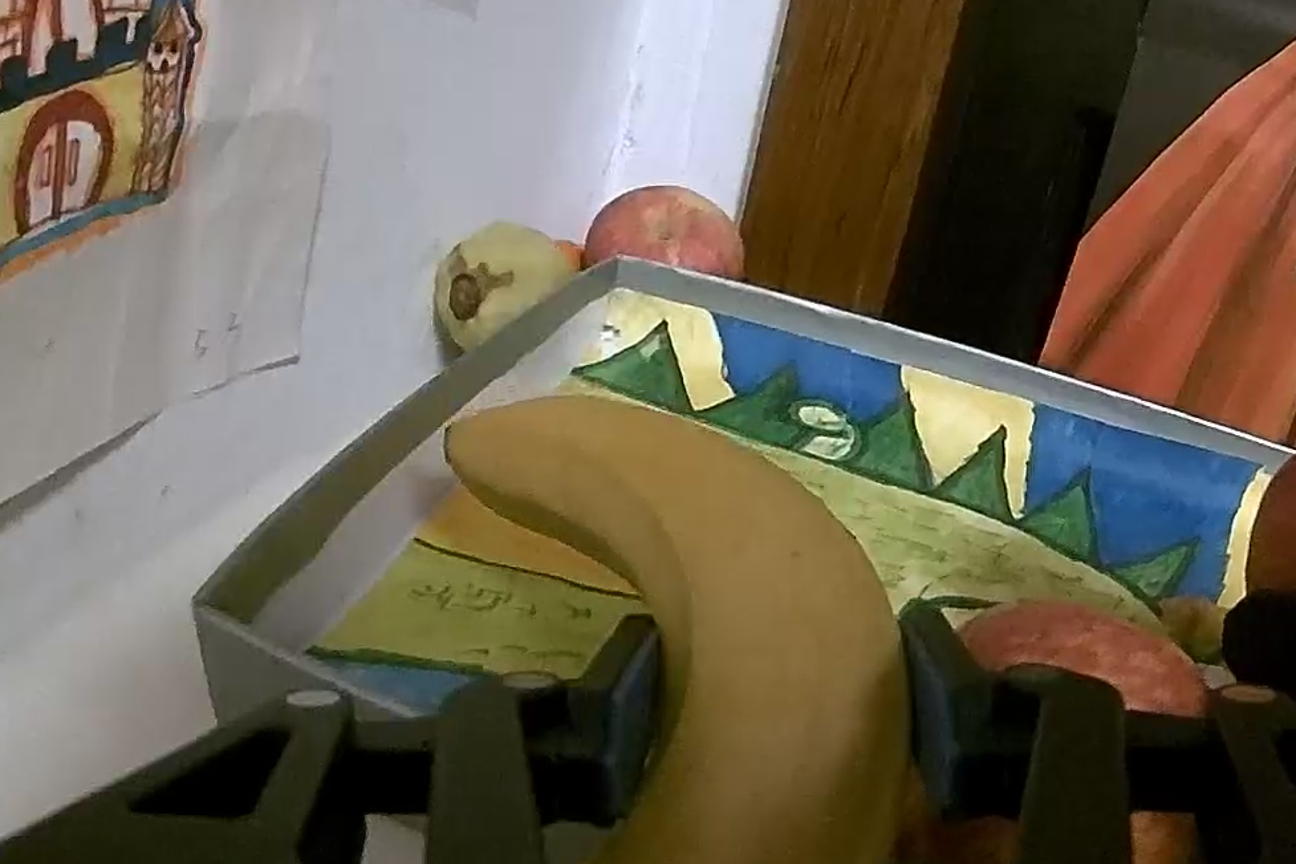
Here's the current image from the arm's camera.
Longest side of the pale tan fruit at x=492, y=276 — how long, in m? 0.050 meters.
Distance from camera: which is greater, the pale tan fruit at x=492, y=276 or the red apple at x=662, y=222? The red apple.
